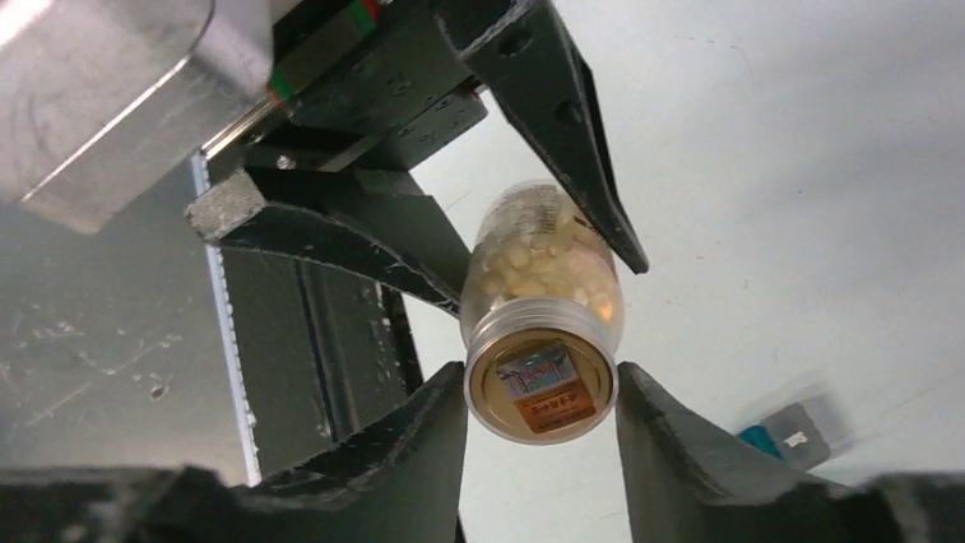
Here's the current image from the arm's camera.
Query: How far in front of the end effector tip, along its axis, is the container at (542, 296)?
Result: 9mm
